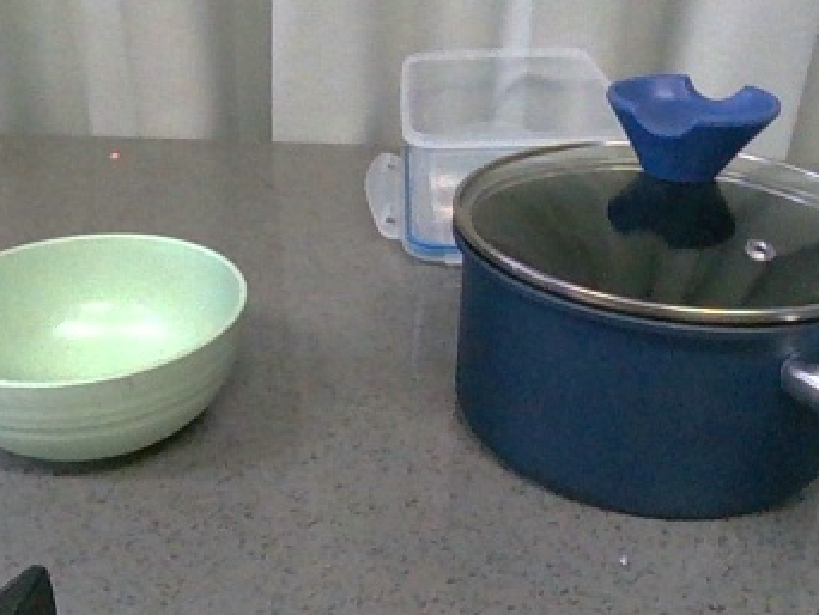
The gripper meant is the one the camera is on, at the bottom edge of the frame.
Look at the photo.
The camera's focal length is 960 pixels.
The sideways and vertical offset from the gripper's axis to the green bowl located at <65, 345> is 5.4in left and 5.2in down.
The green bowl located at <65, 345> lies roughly 14.1in from the fingertips.
